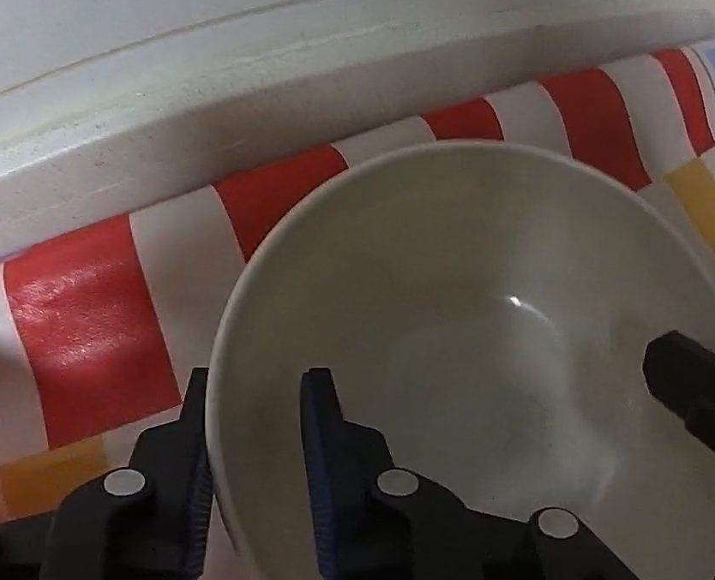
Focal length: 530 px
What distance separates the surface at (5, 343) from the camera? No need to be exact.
0.13 metres
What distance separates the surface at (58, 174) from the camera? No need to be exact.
0.14 metres
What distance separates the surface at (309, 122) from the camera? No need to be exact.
0.17 metres
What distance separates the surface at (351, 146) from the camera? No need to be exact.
0.16 metres
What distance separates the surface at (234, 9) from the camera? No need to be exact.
0.14 metres
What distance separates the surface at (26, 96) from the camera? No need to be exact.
0.12 metres
